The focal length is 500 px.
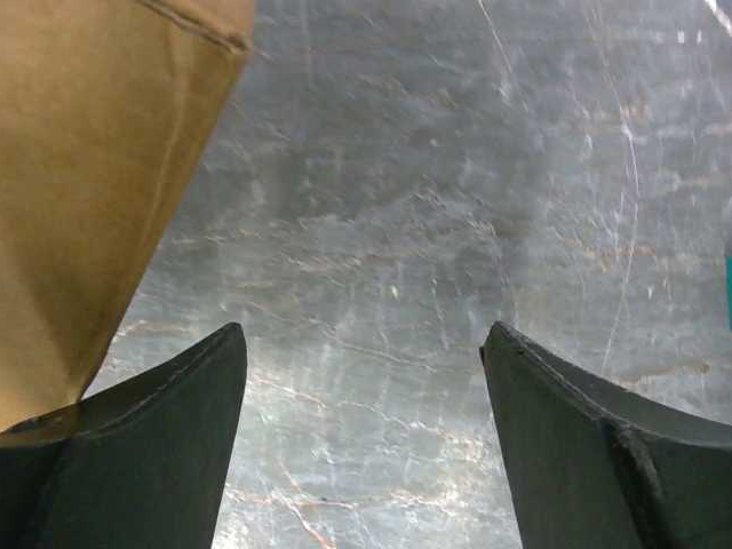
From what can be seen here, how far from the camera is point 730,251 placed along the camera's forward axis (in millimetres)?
218

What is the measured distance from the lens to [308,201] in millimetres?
251

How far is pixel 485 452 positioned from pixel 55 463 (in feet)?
0.727

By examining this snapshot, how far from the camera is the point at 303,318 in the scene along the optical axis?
258 mm

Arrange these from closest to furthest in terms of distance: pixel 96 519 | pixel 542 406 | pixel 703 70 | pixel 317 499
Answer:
pixel 96 519 < pixel 542 406 < pixel 703 70 < pixel 317 499

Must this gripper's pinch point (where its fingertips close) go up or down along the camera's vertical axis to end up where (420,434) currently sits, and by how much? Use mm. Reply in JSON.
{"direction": "down", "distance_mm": 64}

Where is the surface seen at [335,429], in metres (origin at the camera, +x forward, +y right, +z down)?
(0.260, -0.016, 0.082)

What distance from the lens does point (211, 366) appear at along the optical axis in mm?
115

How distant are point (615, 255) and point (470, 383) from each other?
9.1 centimetres

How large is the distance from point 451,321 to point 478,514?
0.330ft

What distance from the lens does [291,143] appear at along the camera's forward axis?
9.84 inches

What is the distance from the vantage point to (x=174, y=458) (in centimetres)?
9.5

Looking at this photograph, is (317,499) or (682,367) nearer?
(682,367)

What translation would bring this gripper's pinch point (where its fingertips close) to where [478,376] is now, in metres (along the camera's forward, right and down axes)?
(0.095, 0.056, 0.033)

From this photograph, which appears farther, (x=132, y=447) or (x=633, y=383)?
(x=633, y=383)

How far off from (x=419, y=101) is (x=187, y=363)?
0.176 m

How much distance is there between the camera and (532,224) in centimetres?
23.2

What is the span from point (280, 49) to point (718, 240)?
22.5 cm

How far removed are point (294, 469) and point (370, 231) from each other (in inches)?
5.31

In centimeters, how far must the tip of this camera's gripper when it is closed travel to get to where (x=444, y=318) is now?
10.3

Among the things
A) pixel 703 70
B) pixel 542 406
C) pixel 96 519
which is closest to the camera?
pixel 96 519

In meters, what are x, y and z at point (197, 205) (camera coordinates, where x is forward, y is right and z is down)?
(0.263, -0.089, -0.037)

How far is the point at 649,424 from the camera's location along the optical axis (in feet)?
0.242

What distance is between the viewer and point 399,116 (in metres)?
0.239

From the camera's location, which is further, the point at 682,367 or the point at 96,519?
the point at 682,367

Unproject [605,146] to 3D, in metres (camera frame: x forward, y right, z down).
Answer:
(0.223, 0.109, -0.058)

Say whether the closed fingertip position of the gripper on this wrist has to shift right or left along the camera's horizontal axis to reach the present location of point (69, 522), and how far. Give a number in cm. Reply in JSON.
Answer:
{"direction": "left", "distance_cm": 3.8}
